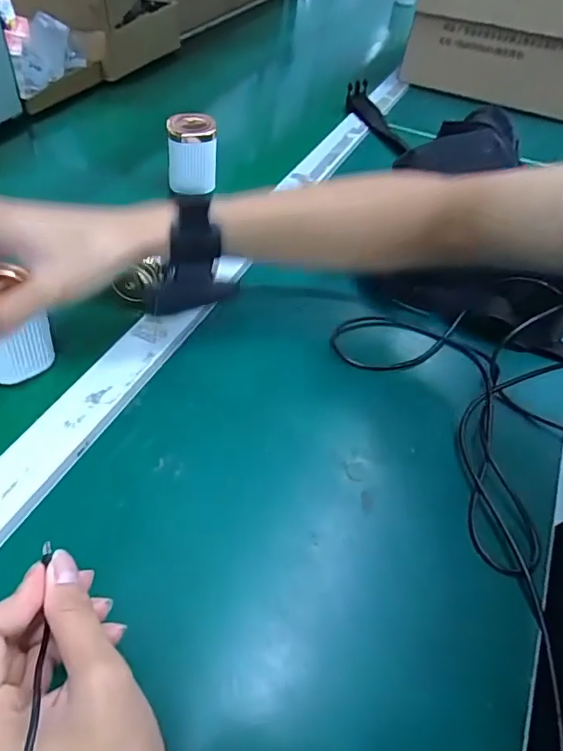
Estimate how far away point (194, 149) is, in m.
0.54
